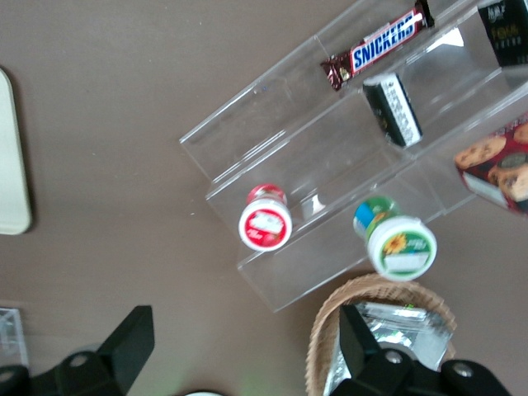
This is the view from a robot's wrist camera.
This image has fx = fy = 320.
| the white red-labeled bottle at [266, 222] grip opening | 5.2 cm |
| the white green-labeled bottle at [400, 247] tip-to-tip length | 9.1 cm |
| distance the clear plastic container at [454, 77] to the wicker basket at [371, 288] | 32.9 cm |
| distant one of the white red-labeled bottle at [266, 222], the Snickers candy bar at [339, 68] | the Snickers candy bar |
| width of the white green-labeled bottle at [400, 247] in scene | 5.3 cm |
